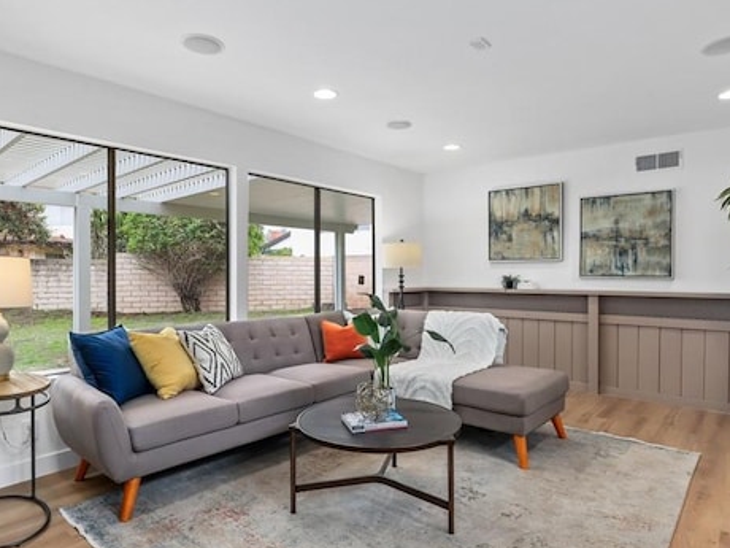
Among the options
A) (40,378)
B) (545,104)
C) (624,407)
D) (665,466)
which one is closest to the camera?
(40,378)

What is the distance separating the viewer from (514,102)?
366 cm

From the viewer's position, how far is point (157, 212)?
3.77 m

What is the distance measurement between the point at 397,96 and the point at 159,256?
6.96 ft

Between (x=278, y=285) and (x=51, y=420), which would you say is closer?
(x=51, y=420)

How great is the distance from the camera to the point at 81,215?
336 cm

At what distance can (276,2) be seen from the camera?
2304mm

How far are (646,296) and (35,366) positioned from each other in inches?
191

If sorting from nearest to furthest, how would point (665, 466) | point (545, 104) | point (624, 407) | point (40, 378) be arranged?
point (40, 378), point (665, 466), point (545, 104), point (624, 407)

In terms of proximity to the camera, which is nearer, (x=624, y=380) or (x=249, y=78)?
(x=249, y=78)

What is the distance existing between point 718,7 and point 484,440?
2791mm

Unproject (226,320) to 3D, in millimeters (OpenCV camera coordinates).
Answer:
(-1144, 378, 4135)

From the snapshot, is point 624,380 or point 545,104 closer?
point 545,104

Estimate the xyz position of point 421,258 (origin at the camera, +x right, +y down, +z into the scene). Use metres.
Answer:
(0.62, -0.18, 5.53)

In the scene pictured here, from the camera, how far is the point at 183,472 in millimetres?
2957

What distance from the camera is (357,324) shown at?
8.45 feet

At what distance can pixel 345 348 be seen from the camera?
4.05 m

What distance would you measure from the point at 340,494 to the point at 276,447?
33.6 inches

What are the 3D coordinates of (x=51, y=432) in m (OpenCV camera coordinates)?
(-1.88, 0.95, 3.01)

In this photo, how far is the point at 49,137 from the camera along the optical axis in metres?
3.15

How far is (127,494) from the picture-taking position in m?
2.41

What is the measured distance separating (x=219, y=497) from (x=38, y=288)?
1819mm

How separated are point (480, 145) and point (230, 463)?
3.56 m
